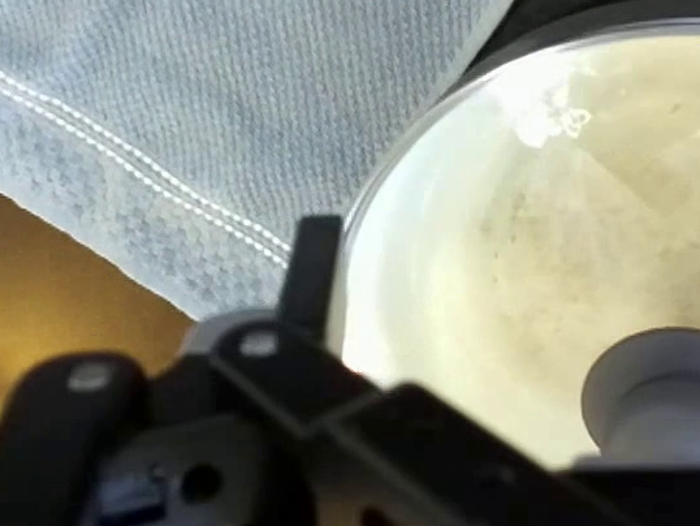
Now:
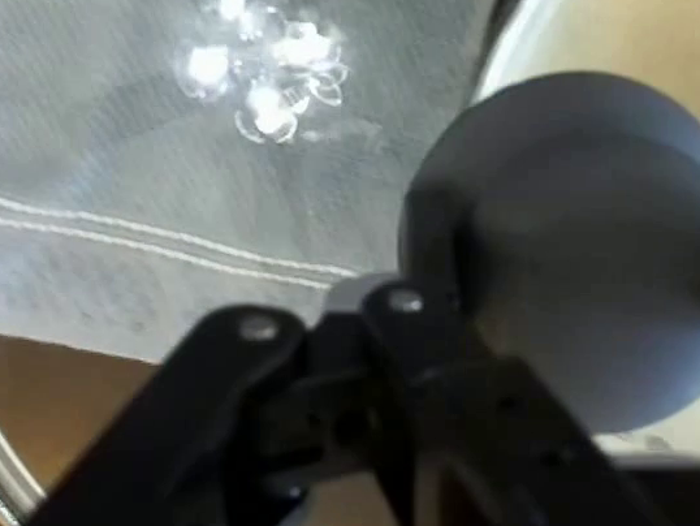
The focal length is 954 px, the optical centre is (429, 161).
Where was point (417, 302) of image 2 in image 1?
on the gripper
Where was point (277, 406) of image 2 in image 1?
on the gripper
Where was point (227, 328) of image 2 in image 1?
on the gripper
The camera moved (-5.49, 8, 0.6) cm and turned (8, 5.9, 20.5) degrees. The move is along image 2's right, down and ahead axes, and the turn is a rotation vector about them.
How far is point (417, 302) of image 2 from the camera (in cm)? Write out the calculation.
Same point in image 1: it moves with the camera, so can't triangulate
Estimated depth ≈ 12.4 cm
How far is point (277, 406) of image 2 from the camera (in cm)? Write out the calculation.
Same point in image 1: it moves with the camera, so can't triangulate
Estimated depth ≈ 11.1 cm
